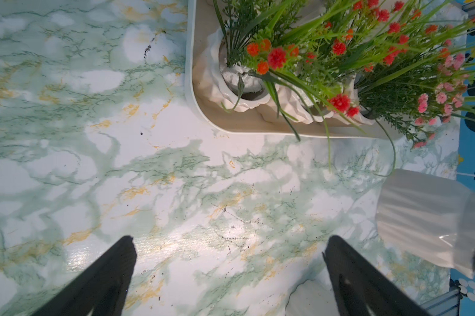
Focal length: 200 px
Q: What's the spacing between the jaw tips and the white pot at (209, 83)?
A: Approximately 15.0 cm.
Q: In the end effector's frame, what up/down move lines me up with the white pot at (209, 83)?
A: Up: 3.5 cm.
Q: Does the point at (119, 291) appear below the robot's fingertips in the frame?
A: Yes.
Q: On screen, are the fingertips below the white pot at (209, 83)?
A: Yes.
